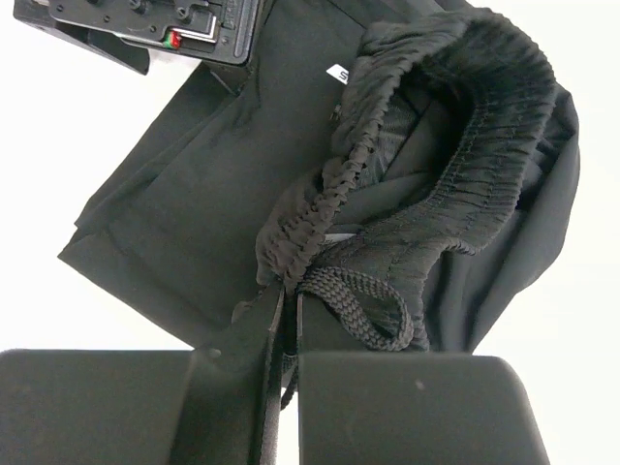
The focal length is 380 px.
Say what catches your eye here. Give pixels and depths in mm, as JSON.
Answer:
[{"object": "waistband", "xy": [489, 145], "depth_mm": 181}]

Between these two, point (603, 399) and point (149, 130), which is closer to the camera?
point (149, 130)

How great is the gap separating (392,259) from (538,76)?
104mm

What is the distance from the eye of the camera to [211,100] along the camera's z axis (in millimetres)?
258

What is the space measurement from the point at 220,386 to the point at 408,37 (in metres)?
0.155

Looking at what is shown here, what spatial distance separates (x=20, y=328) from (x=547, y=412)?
17.19 inches

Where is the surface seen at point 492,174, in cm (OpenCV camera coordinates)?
(8.6, -3.0, 17.7)

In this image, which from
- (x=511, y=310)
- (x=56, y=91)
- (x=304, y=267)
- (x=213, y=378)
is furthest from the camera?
(x=511, y=310)

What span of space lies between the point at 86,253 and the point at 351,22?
249 mm

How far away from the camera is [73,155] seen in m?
0.263

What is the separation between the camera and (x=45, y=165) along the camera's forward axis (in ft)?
0.864

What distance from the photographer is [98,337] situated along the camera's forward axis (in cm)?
29.4

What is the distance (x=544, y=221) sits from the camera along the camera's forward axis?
251mm

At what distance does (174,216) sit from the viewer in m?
0.274

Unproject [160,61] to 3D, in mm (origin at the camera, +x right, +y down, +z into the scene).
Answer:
(-100, -118, 251)

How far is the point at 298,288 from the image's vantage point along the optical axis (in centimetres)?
12.3

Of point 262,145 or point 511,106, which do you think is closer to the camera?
point 511,106

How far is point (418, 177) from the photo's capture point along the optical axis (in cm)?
21.2
